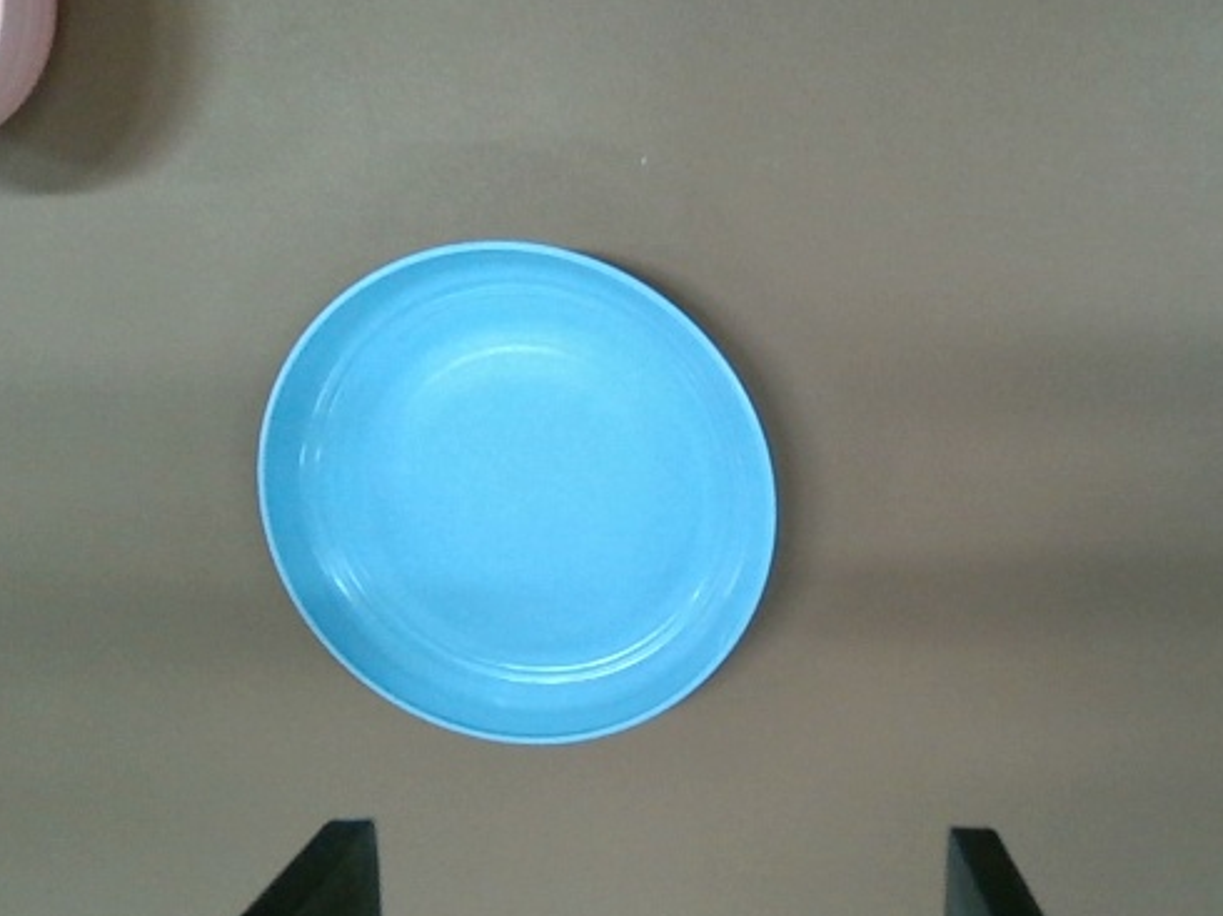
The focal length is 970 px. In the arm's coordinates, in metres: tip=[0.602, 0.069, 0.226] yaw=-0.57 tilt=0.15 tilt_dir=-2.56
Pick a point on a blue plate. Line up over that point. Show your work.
Blue plate: pixel (517, 487)
Spot straight below the gripper: (735, 512)
Offset right in the image ≈ -0.087 m
Offset up in the image ≈ 0.007 m
Image right, in the arm's axes = (cos(yaw), sin(yaw)) = (cos(-0.57), sin(-0.57)) = (0.842, -0.540)
Image up, in the arm's axes = (-sin(yaw), cos(yaw)) = (0.540, 0.842)
Move = offset right × image right + offset up × image up = -0.087 × (0.842, -0.540) + 0.007 × (0.540, 0.842) = (-0.069, 0.053) m
Target = tip + move = (0.602, 0.069) + (-0.069, 0.053) = (0.533, 0.122) m
Length of the move = √((-0.069)² + 0.053²) = 0.087 m
Lined up before the move (within 0.02 m)? 0.087 ≥ 0.02, so no
